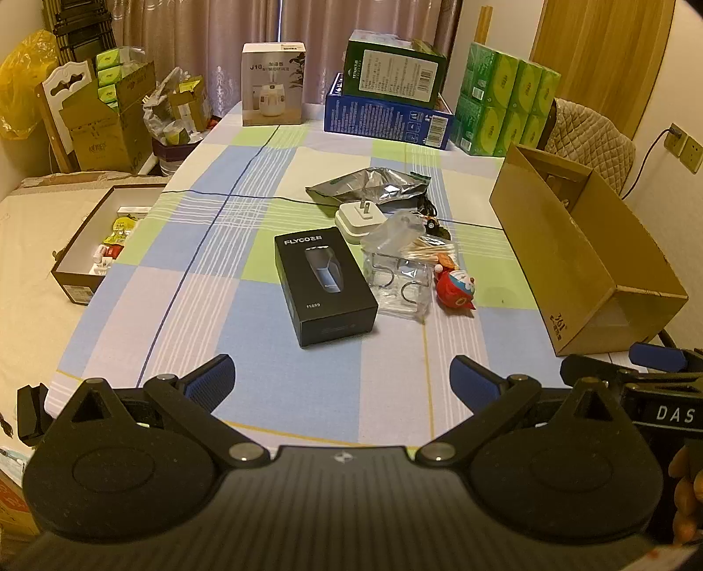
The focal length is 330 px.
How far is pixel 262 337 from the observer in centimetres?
33.3

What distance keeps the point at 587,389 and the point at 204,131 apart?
1.341 m

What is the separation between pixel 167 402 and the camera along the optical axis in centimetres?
7.6

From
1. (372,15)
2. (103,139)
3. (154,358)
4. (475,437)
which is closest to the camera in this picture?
(475,437)

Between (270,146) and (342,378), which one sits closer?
(342,378)

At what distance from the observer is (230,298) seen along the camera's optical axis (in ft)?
1.186

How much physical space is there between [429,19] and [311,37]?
0.571 meters

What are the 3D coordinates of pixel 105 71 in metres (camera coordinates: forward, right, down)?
(0.918, -1.024, -0.896)

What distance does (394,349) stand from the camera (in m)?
0.341

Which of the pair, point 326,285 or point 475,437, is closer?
point 475,437

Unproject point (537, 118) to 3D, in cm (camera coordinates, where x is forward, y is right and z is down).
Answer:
(65.5, 49.2, -40.8)

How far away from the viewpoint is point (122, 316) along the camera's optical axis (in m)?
0.322

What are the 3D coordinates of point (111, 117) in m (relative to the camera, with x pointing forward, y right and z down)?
(0.846, -0.824, -0.578)

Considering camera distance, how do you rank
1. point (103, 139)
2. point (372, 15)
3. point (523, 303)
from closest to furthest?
1. point (523, 303)
2. point (103, 139)
3. point (372, 15)

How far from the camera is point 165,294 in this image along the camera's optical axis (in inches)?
13.82

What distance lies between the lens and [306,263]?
13.69 inches

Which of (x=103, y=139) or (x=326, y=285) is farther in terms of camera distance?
(x=103, y=139)

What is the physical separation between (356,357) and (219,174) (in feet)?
1.325

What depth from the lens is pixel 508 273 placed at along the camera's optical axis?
44.2cm

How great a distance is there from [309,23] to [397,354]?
1.597 meters

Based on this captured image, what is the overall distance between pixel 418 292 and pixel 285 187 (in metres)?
0.282

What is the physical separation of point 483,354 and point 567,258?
16.1 centimetres

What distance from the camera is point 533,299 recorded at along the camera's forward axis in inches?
16.19
